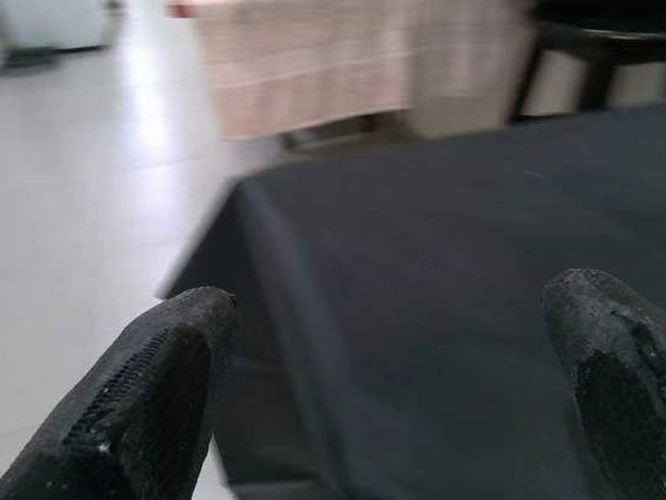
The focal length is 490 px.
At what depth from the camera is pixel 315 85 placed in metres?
0.81

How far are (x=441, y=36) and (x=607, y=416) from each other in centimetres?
86.1

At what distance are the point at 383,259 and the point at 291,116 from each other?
2.203 feet

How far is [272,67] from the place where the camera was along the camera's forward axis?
0.77 meters

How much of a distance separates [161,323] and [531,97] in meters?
0.86

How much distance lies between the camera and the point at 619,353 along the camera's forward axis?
0.07 m

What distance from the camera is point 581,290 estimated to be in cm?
8.8

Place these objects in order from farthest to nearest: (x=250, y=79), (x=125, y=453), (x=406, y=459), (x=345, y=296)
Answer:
(x=250, y=79), (x=345, y=296), (x=406, y=459), (x=125, y=453)

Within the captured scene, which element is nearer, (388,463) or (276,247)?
(388,463)

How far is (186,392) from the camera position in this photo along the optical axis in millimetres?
77

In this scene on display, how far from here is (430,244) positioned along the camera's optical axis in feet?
0.67

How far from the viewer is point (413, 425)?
14.1 centimetres

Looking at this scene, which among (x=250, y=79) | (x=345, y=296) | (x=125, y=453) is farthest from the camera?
(x=250, y=79)

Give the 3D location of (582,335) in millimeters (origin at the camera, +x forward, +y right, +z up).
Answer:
(83, 44, -15)

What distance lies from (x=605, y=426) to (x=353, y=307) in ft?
0.36

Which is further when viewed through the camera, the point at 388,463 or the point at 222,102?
the point at 222,102

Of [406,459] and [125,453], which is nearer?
[125,453]

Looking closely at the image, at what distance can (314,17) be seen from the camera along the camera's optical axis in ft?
2.48

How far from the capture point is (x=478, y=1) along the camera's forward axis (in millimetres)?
813

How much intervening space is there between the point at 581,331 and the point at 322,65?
0.78 meters

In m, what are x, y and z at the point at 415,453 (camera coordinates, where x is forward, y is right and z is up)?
(0.134, 0.023, -0.056)

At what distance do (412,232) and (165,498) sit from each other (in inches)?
6.27

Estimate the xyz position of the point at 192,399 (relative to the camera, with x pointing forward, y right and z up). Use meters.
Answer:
(0.079, -0.023, -0.024)
